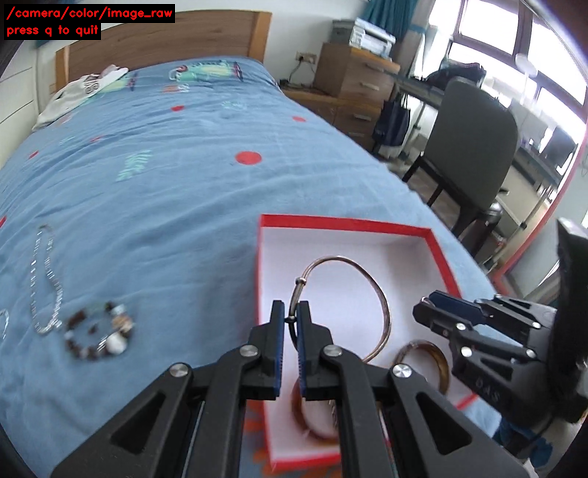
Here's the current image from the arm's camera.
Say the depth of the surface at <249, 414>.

approx. 13 cm

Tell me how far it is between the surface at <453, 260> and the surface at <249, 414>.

approx. 33 cm

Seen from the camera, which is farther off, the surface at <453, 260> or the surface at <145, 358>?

the surface at <453, 260>

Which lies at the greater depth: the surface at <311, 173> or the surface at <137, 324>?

the surface at <311, 173>

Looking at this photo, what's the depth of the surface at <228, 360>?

approx. 7 cm

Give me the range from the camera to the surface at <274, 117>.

approx. 53 cm

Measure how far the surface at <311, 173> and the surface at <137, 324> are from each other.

approx. 31 cm

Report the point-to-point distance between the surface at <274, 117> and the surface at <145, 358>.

approx. 59 cm

